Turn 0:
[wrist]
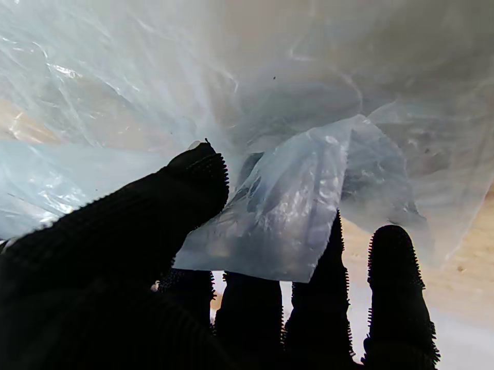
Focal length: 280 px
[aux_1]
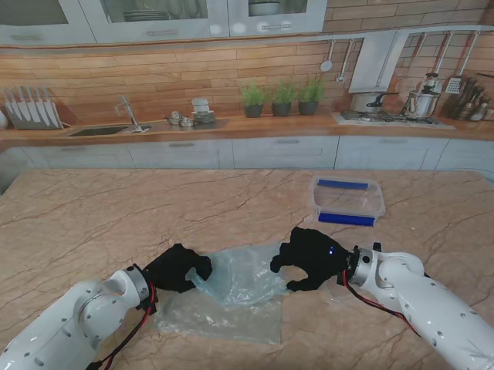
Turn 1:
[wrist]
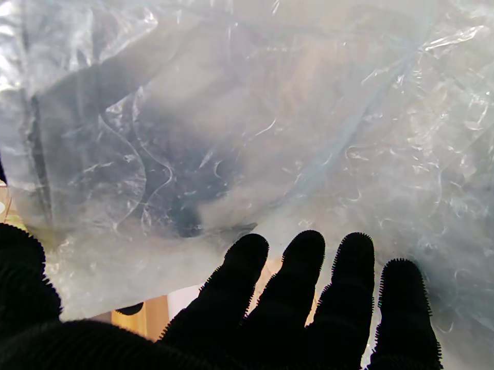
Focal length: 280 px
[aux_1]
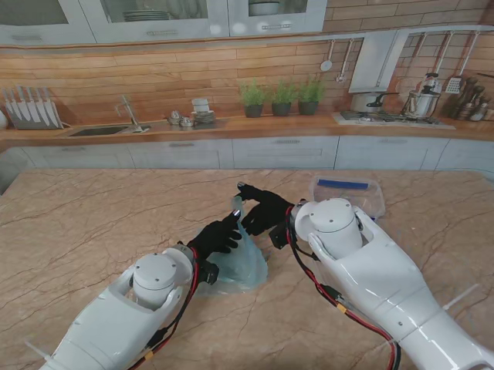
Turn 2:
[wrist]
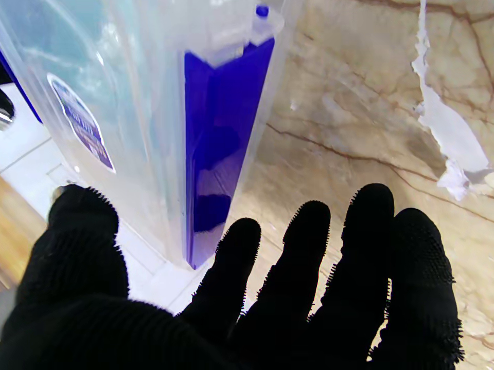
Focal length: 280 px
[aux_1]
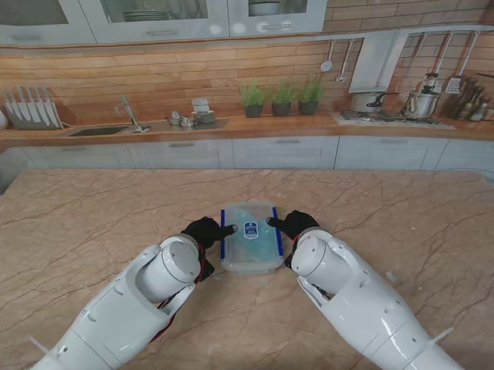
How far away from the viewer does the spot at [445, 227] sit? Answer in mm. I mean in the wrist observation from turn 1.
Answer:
116 mm.
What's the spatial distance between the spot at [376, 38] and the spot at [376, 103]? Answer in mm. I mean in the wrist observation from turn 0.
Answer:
21 mm.
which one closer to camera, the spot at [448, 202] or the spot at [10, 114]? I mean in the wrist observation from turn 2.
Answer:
The spot at [448, 202].
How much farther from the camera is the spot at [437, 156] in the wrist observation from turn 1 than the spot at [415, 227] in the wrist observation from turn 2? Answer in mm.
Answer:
31 mm.
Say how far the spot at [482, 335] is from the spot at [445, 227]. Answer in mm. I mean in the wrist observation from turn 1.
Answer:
44 mm.
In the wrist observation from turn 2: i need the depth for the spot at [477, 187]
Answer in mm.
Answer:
108 mm.
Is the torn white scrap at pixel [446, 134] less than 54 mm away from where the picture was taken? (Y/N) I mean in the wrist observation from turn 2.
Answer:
N.
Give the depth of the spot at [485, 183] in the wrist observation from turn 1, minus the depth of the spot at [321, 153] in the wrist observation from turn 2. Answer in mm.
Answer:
-47 mm.
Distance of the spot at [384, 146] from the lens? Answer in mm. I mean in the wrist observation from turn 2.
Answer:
124 mm.
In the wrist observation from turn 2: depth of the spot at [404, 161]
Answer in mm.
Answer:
122 mm.
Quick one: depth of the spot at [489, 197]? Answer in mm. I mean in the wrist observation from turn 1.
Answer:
103 mm.
